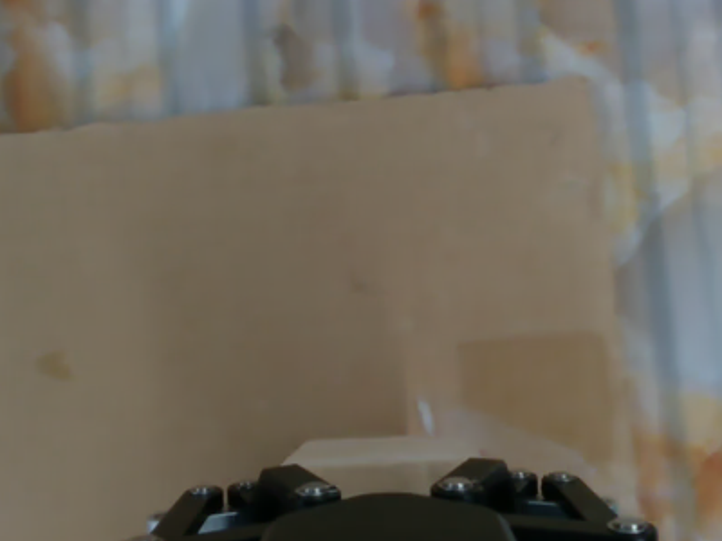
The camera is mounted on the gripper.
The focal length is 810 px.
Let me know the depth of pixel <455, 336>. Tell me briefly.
Estimated at 33.8cm.
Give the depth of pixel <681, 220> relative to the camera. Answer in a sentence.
I'd estimate 33.4cm.
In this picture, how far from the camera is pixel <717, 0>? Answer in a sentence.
Pixel <717, 0> sits about 33.7cm away.
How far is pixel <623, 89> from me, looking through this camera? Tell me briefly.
Depth: 34.0cm.
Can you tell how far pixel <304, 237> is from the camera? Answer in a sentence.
I'd say 35.0cm.
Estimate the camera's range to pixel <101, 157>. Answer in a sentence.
I'd estimate 36.7cm.
